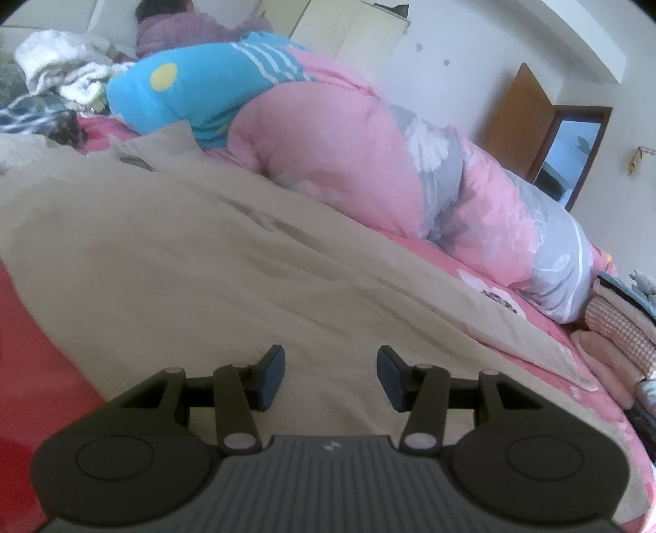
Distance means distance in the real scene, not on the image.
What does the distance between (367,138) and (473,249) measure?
1.068 feet

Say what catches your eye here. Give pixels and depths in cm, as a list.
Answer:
- beige garment (213, 262): 21.9 cm
- bed (484, 282): 61.1 cm

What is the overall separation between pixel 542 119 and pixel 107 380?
10.284ft

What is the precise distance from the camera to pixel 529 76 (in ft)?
5.563

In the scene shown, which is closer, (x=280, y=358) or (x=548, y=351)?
(x=280, y=358)

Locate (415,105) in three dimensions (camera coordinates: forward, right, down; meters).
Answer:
(2.195, 0.723, -1.481)

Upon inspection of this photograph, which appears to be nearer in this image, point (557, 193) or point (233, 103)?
point (233, 103)

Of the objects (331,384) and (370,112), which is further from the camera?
(370,112)

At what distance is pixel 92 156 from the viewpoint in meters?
0.283

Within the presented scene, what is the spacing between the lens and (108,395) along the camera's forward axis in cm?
10.0

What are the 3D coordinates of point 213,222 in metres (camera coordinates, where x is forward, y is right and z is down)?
(0.257, -0.104, -0.053)

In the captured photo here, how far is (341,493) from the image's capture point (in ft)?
0.148

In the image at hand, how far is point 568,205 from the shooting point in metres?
1.738

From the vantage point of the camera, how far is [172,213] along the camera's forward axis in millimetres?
242

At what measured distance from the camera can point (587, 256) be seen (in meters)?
0.561

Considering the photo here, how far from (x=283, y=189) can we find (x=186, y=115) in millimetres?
223

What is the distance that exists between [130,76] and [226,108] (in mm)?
231

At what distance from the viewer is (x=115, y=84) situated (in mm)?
409
